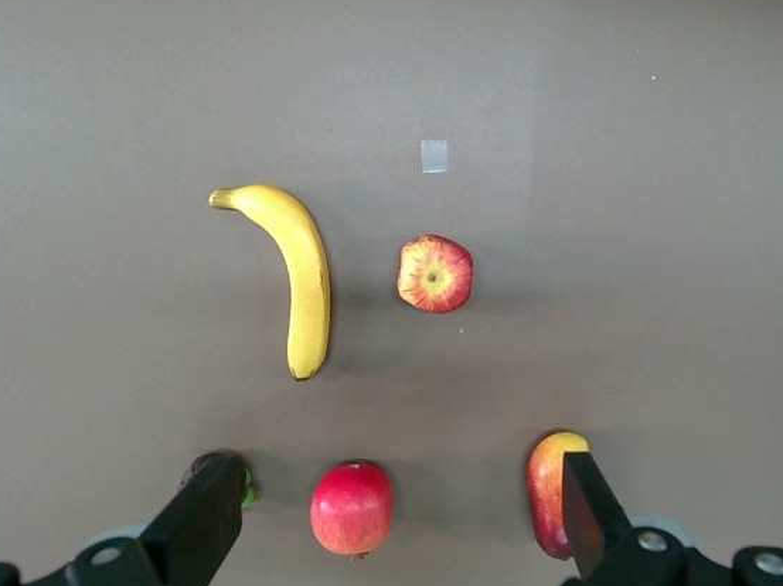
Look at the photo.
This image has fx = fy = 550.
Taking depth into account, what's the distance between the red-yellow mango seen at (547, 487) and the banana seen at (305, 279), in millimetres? They're about 291 millimetres apart.
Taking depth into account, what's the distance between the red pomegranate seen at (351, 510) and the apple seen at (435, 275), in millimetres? They're about 222 millimetres apart.
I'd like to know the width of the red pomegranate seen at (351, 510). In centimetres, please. Best guess: 7.6 centimetres.
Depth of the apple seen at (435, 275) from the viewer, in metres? About 0.464 metres.
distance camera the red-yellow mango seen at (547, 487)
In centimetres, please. The depth is 50.3 centimetres.
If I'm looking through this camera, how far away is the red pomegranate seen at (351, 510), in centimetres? Close to 48.3 centimetres.
